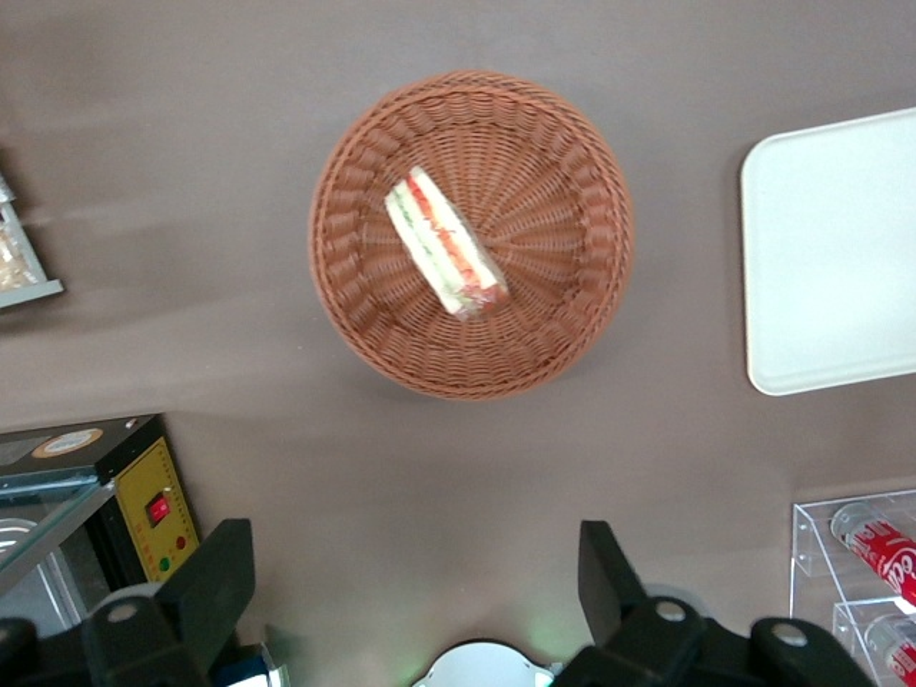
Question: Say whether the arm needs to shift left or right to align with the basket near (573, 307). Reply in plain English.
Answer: Right, no doubt.

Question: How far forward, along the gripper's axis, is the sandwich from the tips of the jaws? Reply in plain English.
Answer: About 31.9 centimetres.

